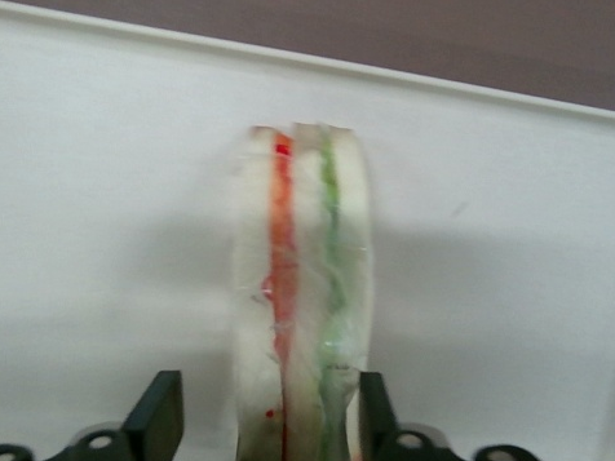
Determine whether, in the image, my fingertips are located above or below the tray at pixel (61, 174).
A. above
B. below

B.

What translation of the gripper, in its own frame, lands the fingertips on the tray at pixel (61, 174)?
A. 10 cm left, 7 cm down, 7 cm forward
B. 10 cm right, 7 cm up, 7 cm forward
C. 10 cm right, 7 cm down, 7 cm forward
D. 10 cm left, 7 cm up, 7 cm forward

D.

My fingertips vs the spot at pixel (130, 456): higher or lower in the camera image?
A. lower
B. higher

B.

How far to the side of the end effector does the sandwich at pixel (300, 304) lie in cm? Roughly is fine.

1 cm right

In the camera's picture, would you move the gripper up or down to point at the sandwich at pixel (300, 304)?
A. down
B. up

B.

